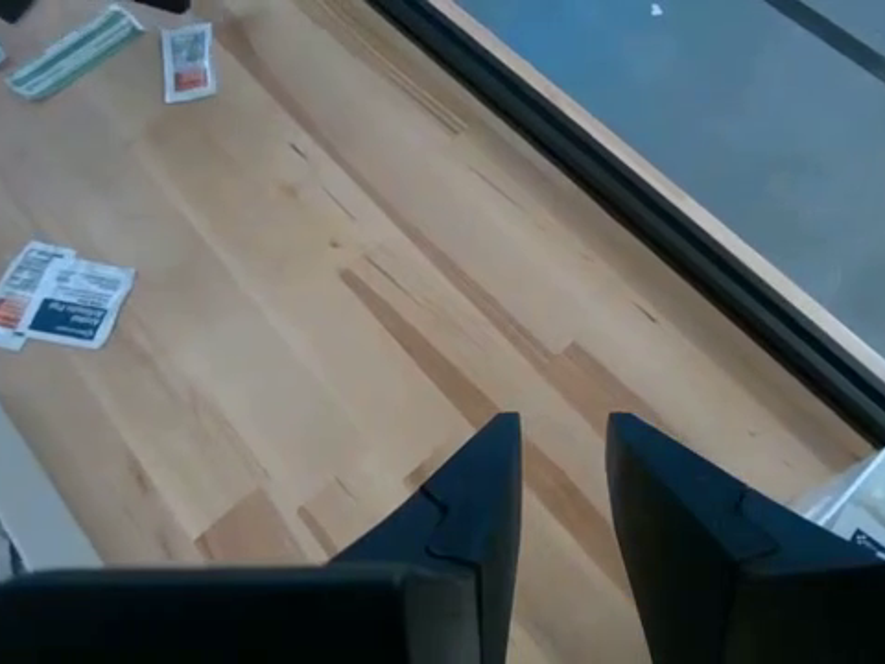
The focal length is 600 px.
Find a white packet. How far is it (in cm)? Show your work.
Location: (190, 71)
Edges: (165, 65), (213, 61)
Size in pixels = √((213 − 165)² + (65 − 61)²) = 48 px
Physical size ≈ 3.2 cm
Distance from the camera = focal length × physical size ÷ size in pixels = 600 × 3.2 ÷ 48 = 40.0 cm
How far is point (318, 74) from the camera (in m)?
0.39
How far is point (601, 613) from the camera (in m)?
0.27
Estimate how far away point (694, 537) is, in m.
0.07
